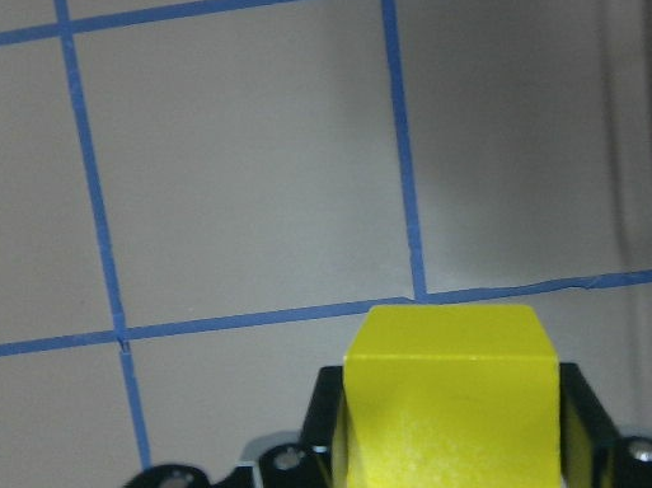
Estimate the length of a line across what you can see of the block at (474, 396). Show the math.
Real size ≈ 4.9 cm
Edges: (346, 396), (558, 396)
Size in pixels = 558 - 346 = 212 px
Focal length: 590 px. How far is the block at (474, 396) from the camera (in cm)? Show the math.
Depth = focal length · real size / size in pixels = 590 · 4.9 / 212 = 13.6 cm
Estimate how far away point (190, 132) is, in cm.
44.5
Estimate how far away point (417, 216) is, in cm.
44.9
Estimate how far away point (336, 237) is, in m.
0.453
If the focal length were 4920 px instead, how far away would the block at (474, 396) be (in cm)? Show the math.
Depth = focal length · real size / size in pixels = 4920 · 4.9 / 212 = 113.7 cm
